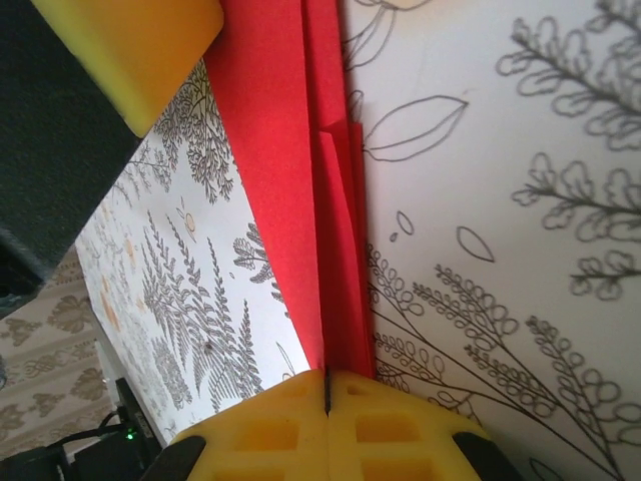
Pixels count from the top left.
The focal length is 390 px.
**how much do we translate the arm in the plane normal to the approach direction to target the paper @ (x=270, y=150)**
13 millimetres left and 52 millimetres up to line up with the paper @ (x=270, y=150).

